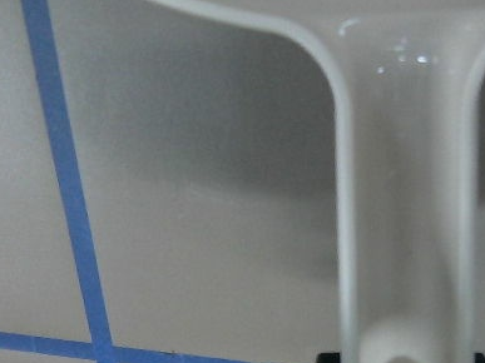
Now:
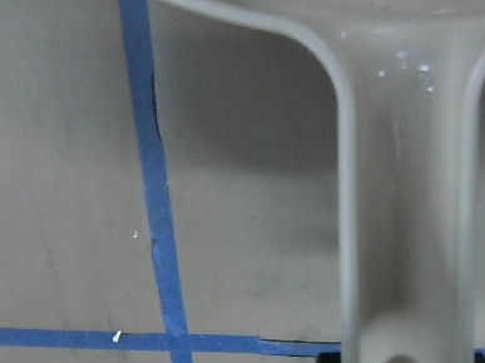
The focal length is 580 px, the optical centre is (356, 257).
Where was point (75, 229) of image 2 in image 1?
out of view
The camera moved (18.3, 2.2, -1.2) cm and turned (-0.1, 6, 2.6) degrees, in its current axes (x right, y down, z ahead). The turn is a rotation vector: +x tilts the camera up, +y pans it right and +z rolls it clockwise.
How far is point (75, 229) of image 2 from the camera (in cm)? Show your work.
In image 1: out of view, so can't triangulate
Estimated depth ≈ 23.9 cm
